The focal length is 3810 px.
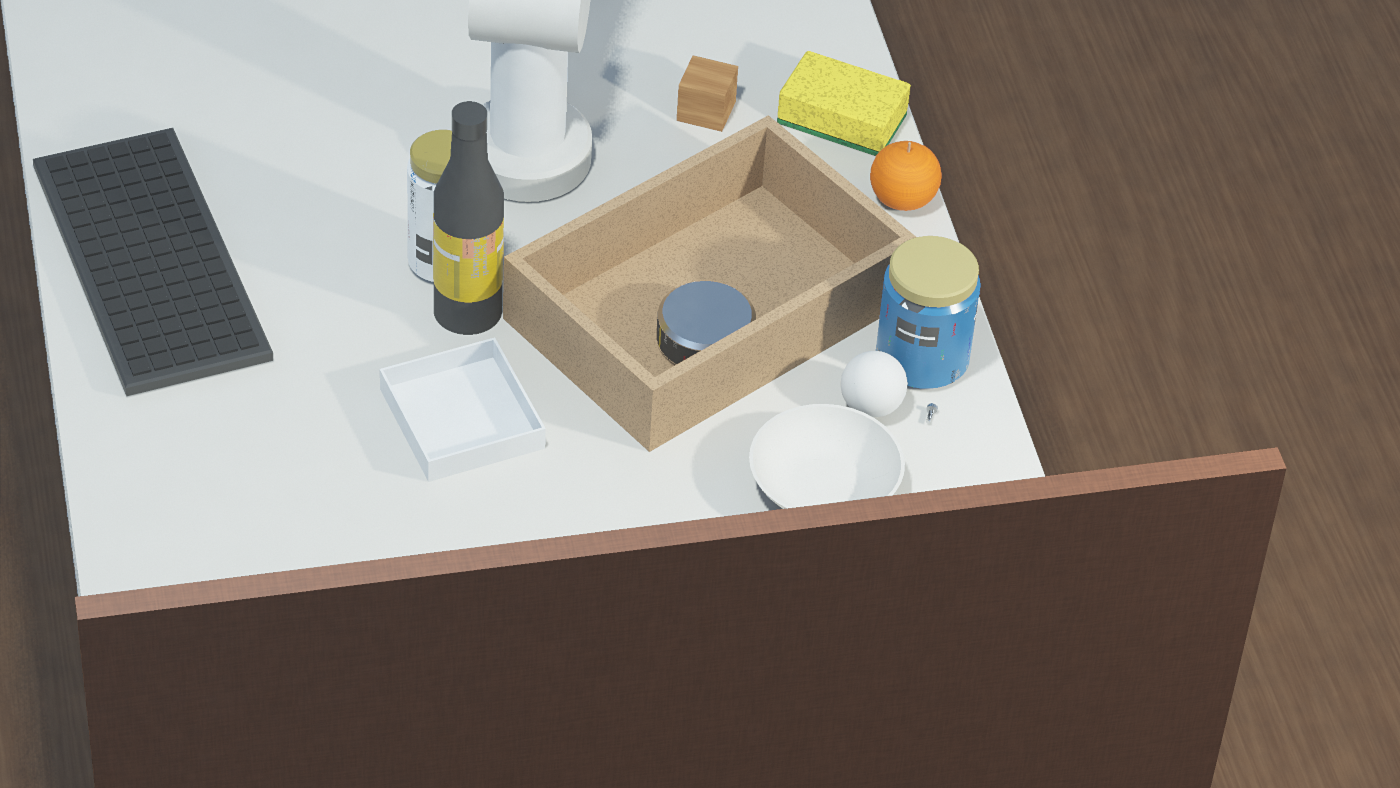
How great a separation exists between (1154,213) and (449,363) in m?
1.668

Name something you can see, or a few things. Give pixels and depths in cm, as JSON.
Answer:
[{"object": "block", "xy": [707, 93], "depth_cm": 346.7}, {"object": "can", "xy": [699, 317], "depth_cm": 327.4}]

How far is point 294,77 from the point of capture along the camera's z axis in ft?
11.541

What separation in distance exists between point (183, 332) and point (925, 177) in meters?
0.672

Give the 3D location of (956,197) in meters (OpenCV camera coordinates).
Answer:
(0.318, -0.244, 4.723)

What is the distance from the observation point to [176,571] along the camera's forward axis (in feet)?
10.156

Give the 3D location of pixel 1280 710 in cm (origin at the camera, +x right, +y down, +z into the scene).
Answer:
(63.7, 34.7, 417.9)

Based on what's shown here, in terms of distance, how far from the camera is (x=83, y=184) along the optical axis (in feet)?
11.090

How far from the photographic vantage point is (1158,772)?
2.868 m

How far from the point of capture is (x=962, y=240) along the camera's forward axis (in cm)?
467.0

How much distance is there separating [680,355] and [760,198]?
23.1 cm

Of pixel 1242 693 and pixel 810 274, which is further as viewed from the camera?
pixel 1242 693

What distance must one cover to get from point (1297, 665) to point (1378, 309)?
0.589 meters

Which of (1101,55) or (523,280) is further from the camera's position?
(1101,55)

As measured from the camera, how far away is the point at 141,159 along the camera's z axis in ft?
11.175

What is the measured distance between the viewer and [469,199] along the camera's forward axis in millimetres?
3191

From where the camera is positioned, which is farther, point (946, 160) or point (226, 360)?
point (946, 160)

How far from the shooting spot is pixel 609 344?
3.194 m
